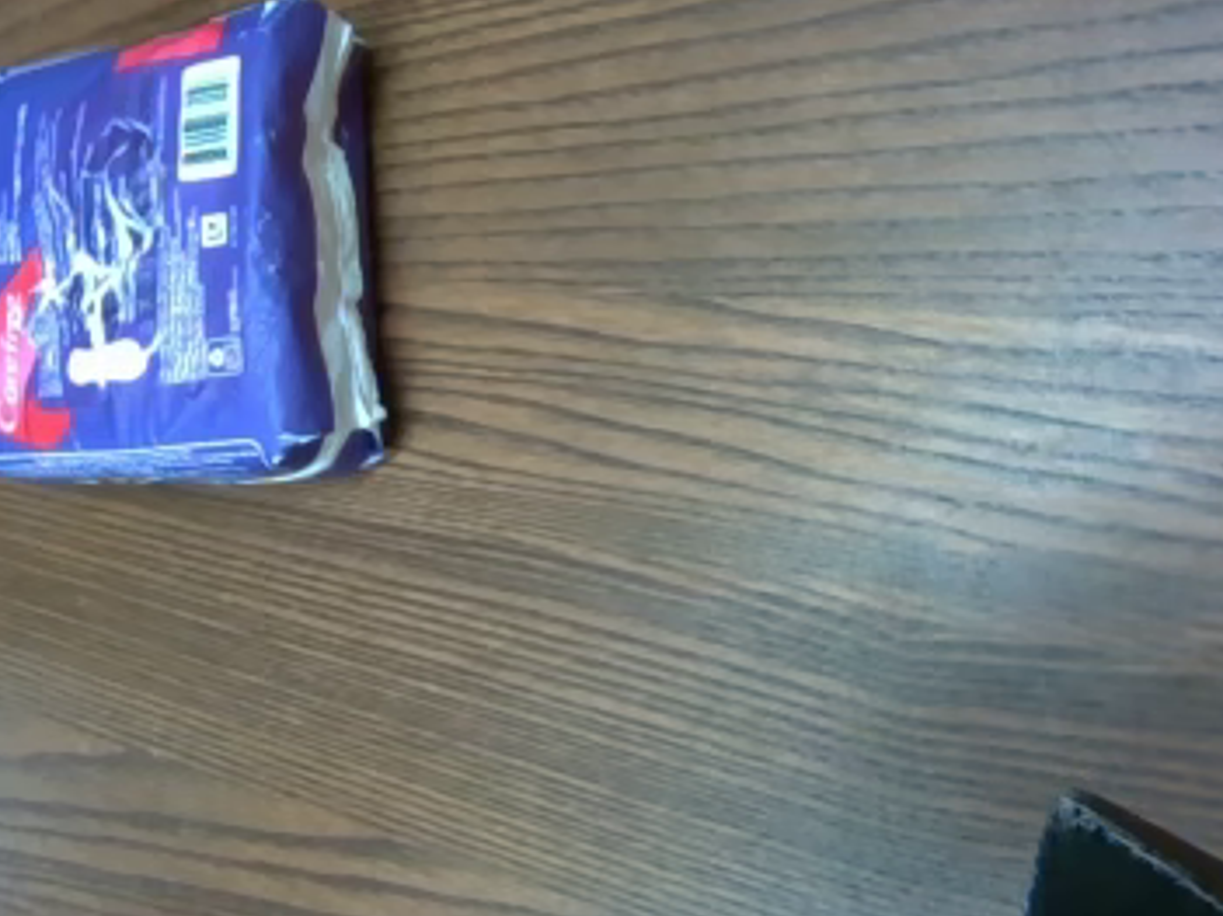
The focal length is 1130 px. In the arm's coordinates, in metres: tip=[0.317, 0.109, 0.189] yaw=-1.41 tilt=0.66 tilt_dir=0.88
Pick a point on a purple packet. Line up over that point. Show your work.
Purple packet: pixel (175, 179)
Where the gripper would land: (858, 625)
Gap right in the image ≈ -0.167 m
Gap up in the image ≈ 0.115 m
Image right, in the arm's axes = (cos(yaw), sin(yaw)) = (cos(-1.41), sin(-1.41)) = (0.160, -0.987)
Image up, in the arm's axes = (-sin(yaw), cos(yaw)) = (0.987, 0.160)
Move = gap right × image right + gap up × image up = -0.167 × (0.160, -0.987) + 0.115 × (0.987, 0.160) = (0.087, 0.183) m
Goal = tip + move = (0.317, 0.109) + (0.087, 0.183) = (0.404, 0.292) m
Distance to move = √(0.087² + 0.183²) = 0.203 m
Lined up already (within 0.02 m)? 0.203 ≥ 0.02, so no
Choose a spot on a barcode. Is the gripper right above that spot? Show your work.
Barcode: pixel (214, 78)
Where the gripper would land: (858, 625)
Gap right in the image ≈ -0.155 m
Gap up in the image ≈ 0.142 m
Image right, in the arm's axes = (cos(yaw), sin(yaw)) = (cos(-1.41), sin(-1.41)) = (0.160, -0.987)
Image up, in the arm's axes = (-sin(yaw), cos(yaw)) = (0.987, 0.160)
Move = gap right × image right + gap up × image up = -0.155 × (0.160, -0.987) + 0.142 × (0.987, 0.160) = (0.115, 0.176) m
Goal = tip + move = (0.317, 0.109) + (0.115, 0.176) = (0.432, 0.285) m
Distance to move = √(0.115² + 0.176²) = 0.210 m
Lined up (within 0.02 m)? 0.210 ≥ 0.02, so no
